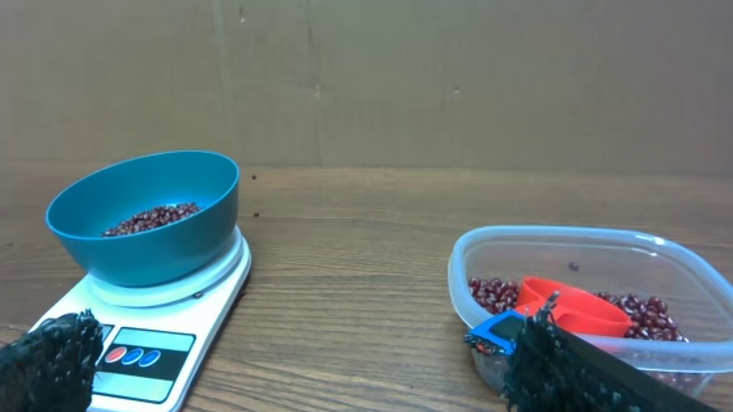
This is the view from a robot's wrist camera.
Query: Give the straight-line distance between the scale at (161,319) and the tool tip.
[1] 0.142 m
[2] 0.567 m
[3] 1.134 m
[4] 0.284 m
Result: [4] 0.284 m
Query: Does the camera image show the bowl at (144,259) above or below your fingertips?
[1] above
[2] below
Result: [1] above
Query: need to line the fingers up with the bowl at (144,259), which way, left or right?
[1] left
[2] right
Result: [1] left
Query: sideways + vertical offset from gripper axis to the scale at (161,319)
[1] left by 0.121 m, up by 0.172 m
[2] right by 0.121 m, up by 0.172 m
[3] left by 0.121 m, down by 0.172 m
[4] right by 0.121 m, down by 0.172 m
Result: [3] left by 0.121 m, down by 0.172 m
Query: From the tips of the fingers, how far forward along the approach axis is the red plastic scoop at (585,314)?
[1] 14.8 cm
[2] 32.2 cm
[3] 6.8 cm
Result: [1] 14.8 cm
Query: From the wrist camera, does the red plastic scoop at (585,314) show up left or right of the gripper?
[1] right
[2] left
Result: [1] right
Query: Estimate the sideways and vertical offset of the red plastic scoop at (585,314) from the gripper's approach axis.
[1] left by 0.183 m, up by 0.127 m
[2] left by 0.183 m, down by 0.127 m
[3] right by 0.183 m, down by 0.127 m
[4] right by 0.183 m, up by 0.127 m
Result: [3] right by 0.183 m, down by 0.127 m
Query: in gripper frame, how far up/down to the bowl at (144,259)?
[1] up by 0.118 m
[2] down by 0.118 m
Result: [2] down by 0.118 m
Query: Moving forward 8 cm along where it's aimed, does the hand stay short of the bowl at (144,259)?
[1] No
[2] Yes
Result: [2] Yes
